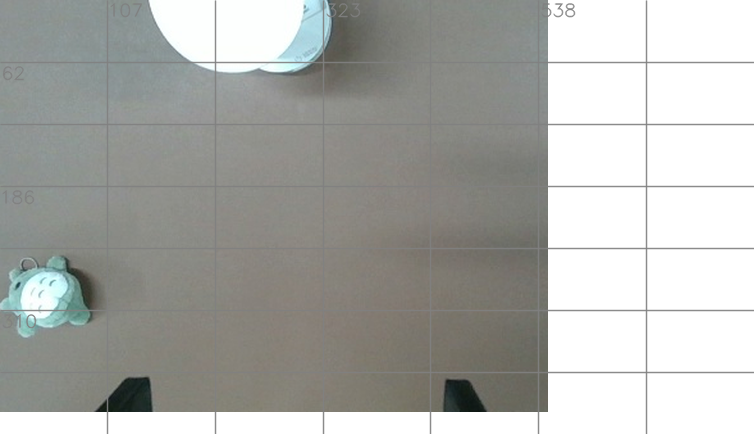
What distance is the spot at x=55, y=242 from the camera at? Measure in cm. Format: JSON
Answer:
{"value_cm": 70.8}
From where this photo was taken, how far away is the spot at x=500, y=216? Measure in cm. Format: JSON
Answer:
{"value_cm": 59.6}
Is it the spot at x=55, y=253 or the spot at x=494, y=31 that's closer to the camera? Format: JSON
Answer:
{"value": "spot at x=494, y=31"}
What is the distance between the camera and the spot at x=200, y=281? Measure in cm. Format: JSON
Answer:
{"value_cm": 68.5}
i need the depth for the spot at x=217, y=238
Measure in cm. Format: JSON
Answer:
{"value_cm": 66.7}
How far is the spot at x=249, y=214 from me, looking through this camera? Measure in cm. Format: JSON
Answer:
{"value_cm": 65.2}
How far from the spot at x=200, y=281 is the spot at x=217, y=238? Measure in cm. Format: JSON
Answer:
{"value_cm": 6.7}
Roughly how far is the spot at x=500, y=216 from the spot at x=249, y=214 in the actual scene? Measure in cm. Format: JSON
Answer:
{"value_cm": 31.8}
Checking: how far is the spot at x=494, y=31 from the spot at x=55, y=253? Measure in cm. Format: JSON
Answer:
{"value_cm": 63.3}
